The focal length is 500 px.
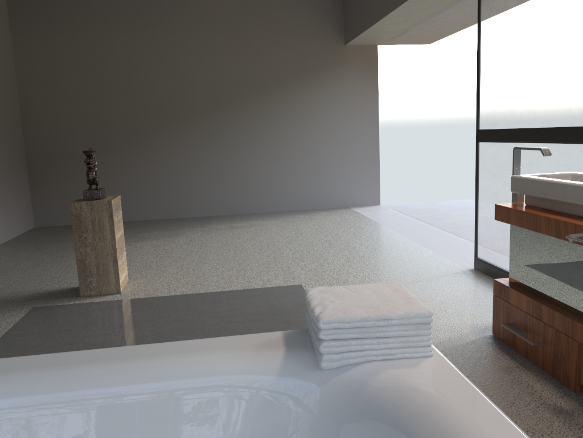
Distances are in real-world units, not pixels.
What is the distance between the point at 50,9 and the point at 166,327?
5.42 meters

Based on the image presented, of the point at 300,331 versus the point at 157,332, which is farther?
the point at 157,332

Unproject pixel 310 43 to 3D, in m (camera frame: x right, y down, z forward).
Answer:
(0.27, -2.39, 7.10)

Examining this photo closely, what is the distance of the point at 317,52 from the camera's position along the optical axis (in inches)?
281

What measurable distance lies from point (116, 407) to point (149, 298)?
2.33 meters

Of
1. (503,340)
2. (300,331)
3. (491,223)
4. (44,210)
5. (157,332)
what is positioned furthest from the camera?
(491,223)

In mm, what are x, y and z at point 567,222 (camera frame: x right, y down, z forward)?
(1132, 36, 2067)

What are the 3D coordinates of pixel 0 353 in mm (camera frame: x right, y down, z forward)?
(-1584, 760, 2746)

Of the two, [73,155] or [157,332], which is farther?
[73,155]

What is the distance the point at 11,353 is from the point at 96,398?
175 centimetres

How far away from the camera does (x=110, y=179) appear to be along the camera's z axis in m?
6.98

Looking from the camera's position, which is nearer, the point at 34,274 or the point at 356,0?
the point at 34,274

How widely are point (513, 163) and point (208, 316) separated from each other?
78.9 inches

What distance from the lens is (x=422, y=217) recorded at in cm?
642

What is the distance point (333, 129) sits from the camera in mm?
7329

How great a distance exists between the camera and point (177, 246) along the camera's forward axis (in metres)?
5.32

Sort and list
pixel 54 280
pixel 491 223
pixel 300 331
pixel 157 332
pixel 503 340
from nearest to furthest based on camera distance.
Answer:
pixel 300 331 → pixel 503 340 → pixel 157 332 → pixel 54 280 → pixel 491 223

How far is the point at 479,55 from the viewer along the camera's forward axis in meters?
3.71

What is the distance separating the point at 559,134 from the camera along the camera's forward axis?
290 centimetres

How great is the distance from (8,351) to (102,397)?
1810mm

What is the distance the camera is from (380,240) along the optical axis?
514 centimetres

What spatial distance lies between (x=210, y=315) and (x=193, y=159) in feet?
13.9

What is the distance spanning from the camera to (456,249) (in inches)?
183
